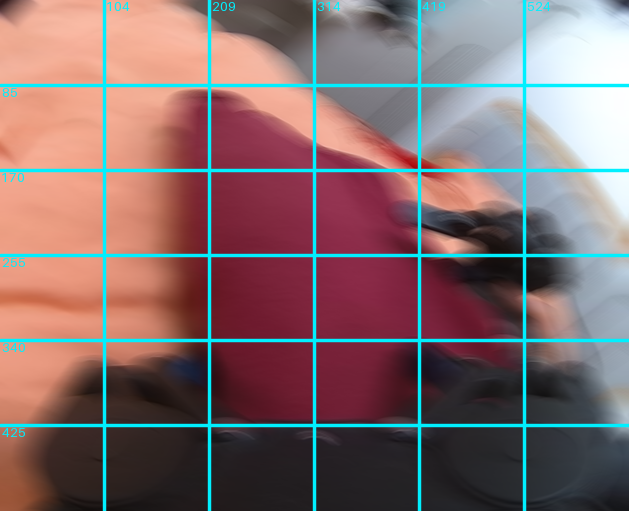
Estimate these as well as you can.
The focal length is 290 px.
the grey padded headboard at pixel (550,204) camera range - 0.942 m.
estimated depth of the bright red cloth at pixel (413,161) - 1.240 m.
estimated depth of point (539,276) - 0.210 m.
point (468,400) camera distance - 0.070 m.
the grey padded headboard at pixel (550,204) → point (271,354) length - 1.363 m.
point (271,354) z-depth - 0.099 m.
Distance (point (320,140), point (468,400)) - 0.283 m.
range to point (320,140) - 0.290 m.
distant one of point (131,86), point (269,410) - Point (131,86).
